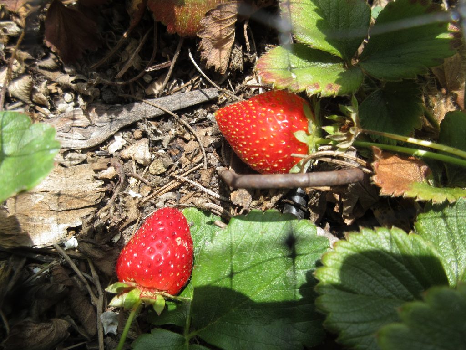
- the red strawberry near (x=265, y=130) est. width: 0.028 m
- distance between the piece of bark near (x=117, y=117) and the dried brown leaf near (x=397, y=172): 0.101 m
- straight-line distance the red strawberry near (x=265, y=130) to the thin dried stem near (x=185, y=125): 0.037 m
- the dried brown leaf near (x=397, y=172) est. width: 0.018 m
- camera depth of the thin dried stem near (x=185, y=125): 0.175 m
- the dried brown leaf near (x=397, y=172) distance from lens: 0.139 m
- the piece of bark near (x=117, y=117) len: 0.062 m
